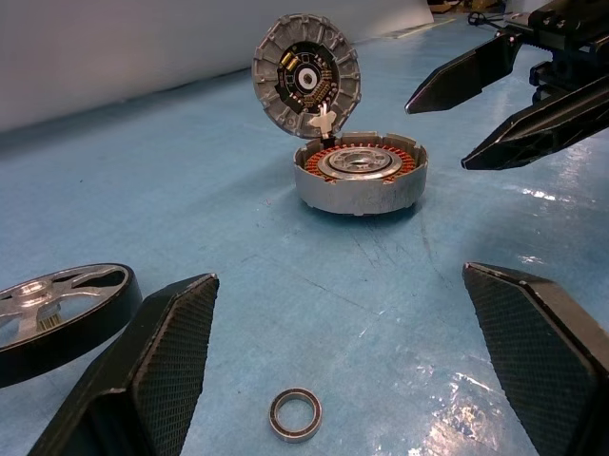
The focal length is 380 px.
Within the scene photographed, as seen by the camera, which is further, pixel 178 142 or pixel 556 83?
pixel 178 142

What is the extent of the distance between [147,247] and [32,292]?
0.277 feet

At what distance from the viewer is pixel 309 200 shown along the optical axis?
10.21 inches

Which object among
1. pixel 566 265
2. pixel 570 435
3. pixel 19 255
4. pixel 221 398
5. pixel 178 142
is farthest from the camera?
pixel 178 142

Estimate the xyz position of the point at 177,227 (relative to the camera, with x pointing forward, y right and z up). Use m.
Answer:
(0.264, -0.089, 0.002)

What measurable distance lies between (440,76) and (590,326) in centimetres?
20.0

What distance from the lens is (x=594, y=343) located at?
0.208ft

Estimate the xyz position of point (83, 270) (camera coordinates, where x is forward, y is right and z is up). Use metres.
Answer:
(0.209, -0.123, -0.022)

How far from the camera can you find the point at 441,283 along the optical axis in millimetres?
209

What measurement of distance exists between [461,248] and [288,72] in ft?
0.590

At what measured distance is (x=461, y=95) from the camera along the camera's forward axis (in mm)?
240

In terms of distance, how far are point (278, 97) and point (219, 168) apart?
3.36 inches

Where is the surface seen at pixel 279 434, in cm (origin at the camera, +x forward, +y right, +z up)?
(14.0, -0.9, -7.6)

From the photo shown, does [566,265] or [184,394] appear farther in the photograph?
[566,265]

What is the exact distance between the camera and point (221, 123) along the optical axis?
0.423 m

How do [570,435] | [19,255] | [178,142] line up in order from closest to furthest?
[570,435] → [19,255] → [178,142]

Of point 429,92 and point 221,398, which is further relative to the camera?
point 429,92

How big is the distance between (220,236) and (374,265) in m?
0.104

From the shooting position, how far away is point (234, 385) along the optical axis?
161 millimetres

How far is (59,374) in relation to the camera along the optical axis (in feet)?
0.563

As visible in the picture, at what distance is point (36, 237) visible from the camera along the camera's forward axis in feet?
0.853

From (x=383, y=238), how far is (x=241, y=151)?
17.7cm

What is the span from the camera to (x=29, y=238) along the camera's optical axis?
0.851ft
